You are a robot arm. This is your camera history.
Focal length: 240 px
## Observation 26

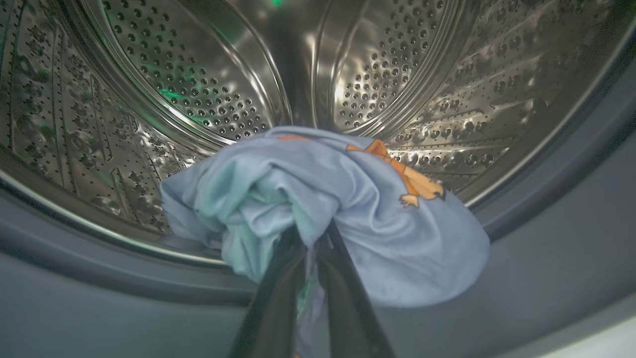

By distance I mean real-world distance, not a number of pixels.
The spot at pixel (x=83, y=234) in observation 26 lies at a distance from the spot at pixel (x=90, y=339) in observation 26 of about 2 inches.
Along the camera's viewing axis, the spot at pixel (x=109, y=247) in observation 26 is 5 inches out.
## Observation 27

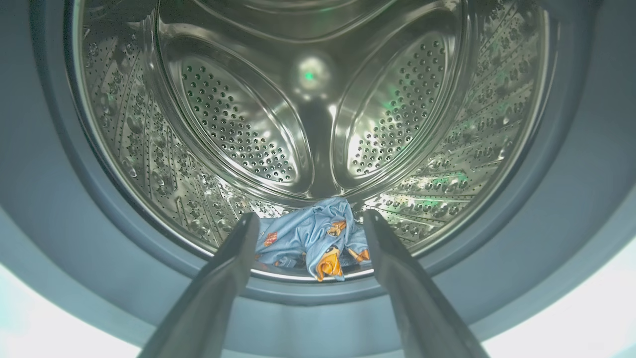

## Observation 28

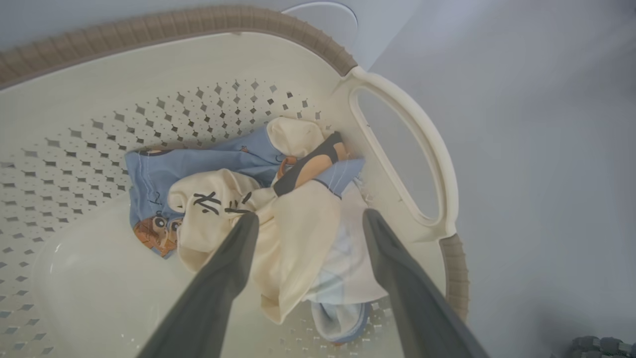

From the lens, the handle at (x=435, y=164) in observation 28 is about 5 inches away.
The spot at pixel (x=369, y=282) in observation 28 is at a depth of 6 inches.
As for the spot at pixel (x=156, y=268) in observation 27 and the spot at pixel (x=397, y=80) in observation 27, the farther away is the spot at pixel (x=397, y=80) in observation 27.
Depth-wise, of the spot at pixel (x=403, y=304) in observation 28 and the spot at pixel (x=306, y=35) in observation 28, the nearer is the spot at pixel (x=403, y=304) in observation 28.
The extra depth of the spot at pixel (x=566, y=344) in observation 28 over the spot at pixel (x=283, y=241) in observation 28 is 7 inches.
